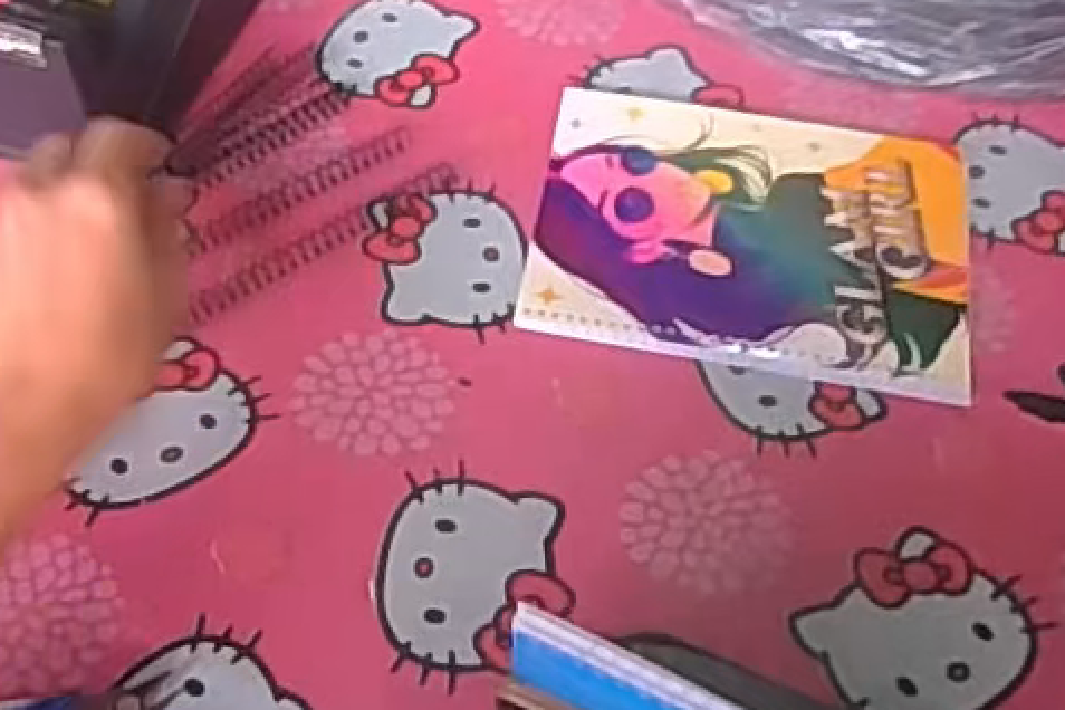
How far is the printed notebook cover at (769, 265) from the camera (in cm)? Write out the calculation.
Endpoints: (540, 201), (968, 280)
True size ≈ 20.1 cm
Apparent size = √((968 - 540)² + (280 - 201)²) = 435 px
Focal length ≈ 1340 px
Depth = focal length × true size / apparent size = 1340 × 20.1 / 435 = 61.9 cm
